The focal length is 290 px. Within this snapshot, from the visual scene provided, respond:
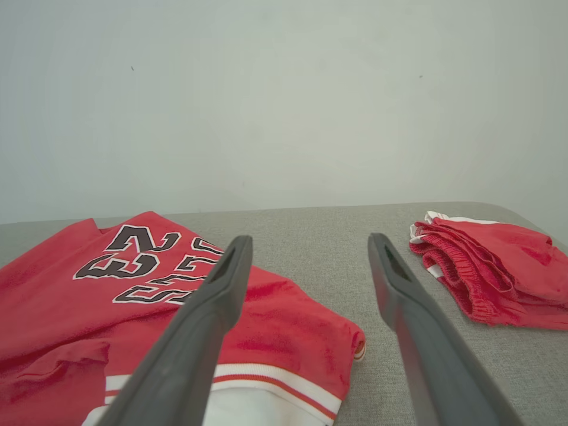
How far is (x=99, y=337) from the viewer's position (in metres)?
0.222

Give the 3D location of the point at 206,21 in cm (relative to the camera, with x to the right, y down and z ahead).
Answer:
(-14.2, -35.3, 56.6)

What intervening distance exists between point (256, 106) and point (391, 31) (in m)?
0.293

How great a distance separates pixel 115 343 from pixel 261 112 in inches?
19.99

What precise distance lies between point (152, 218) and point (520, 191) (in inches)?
29.55

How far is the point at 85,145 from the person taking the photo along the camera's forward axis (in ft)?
2.226

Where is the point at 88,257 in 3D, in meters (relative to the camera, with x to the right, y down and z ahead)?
(-0.208, 0.047, 0.325)

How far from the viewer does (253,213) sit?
1.562 feet

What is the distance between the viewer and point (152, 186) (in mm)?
696

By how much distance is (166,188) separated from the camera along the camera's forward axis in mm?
695

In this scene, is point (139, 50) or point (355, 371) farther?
point (139, 50)

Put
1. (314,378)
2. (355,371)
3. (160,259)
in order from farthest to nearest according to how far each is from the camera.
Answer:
1. (160,259)
2. (355,371)
3. (314,378)

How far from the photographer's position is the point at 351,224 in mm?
407

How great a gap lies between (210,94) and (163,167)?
0.642ft

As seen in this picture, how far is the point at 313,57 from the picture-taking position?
563 millimetres

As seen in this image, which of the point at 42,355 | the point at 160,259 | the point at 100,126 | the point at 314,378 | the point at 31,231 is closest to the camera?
the point at 314,378

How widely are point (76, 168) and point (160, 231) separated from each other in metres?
0.488

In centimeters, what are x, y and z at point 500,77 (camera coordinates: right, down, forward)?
(43.1, -27.3, 53.0)

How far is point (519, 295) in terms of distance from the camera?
21.0 cm

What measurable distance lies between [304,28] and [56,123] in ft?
1.823

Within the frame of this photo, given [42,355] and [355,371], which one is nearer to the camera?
[355,371]

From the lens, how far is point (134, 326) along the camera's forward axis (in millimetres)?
220

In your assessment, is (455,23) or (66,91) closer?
(455,23)
